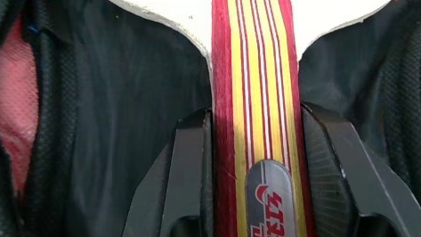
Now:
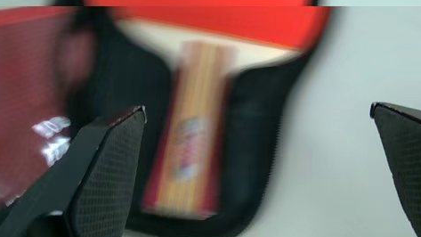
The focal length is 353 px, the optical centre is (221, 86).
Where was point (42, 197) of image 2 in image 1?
on the gripper
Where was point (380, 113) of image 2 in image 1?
on the gripper
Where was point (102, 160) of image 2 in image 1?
on the gripper
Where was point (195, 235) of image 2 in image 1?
out of view
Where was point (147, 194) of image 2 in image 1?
out of view
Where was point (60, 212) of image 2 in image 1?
on the gripper
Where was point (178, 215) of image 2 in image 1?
out of view
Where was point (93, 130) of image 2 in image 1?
on the gripper
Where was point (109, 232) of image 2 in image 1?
on the gripper
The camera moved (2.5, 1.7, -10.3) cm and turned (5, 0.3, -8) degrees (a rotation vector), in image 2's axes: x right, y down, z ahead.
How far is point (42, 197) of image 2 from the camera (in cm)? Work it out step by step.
Match in image 1: it moves with the camera, so can't triangulate
Depth by eye ≈ 6.1 cm
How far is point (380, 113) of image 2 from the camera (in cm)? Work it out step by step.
Match in image 1: it moves with the camera, so can't triangulate
Depth by eye ≈ 10.3 cm
